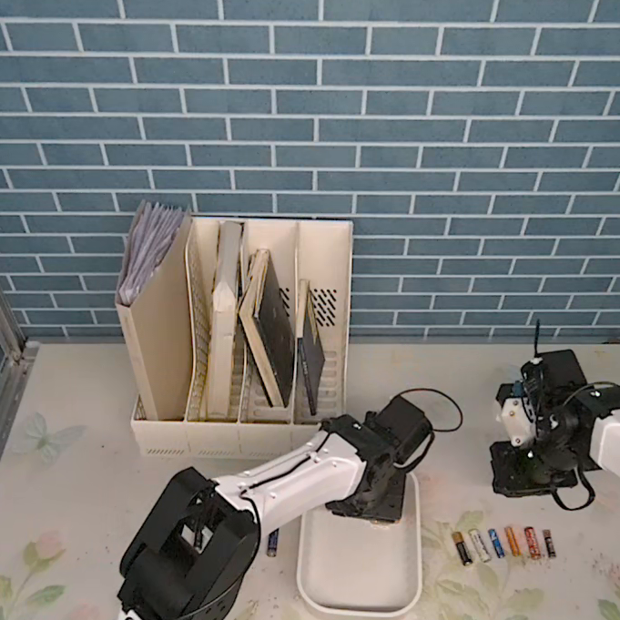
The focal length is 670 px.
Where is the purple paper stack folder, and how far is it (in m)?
(158, 225), 0.969 m
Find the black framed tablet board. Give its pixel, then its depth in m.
(267, 329), 1.008 m
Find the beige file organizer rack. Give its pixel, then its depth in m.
(235, 346), 0.989 m
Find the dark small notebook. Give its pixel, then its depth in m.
(311, 358), 1.191 m
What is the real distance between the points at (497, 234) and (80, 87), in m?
0.661
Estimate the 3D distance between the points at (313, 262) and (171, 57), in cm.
35.3
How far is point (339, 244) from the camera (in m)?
1.042
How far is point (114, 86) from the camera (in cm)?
91.1
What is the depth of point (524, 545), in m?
0.973
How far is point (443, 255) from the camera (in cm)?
113.2
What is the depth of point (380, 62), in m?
0.882
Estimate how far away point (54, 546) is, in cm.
97.5
